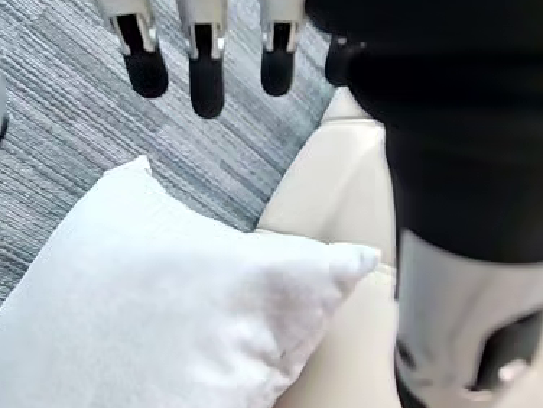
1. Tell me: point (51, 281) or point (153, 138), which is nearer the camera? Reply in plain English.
When point (51, 281) and point (153, 138) are compared by distance to the camera, the closer is point (51, 281).
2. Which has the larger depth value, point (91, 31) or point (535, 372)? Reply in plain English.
Between point (535, 372) and point (91, 31), the one that lies farther from the camera is point (91, 31).
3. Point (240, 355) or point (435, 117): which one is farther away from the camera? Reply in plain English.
Ranking point (240, 355) and point (435, 117) by depth, the farther comes out as point (240, 355).
